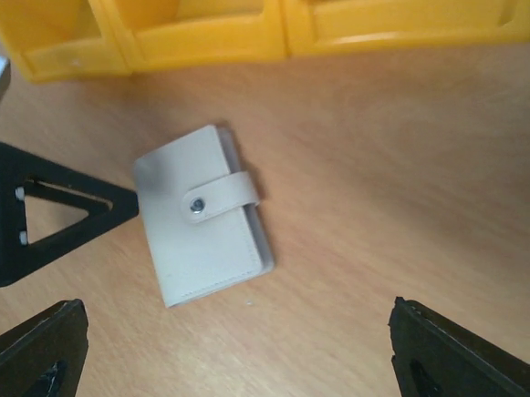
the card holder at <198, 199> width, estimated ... 0.079 metres.
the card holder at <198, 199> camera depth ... 0.224 metres.
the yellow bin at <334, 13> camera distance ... 0.187 metres.
